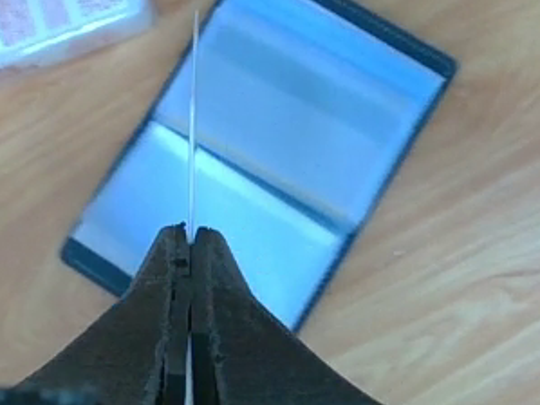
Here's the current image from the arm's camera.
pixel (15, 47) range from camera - 0.308 m
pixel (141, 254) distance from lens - 0.319 m
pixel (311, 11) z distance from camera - 0.328 m
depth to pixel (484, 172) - 0.337 m
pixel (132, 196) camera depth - 0.319 m
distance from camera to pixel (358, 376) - 0.334 m
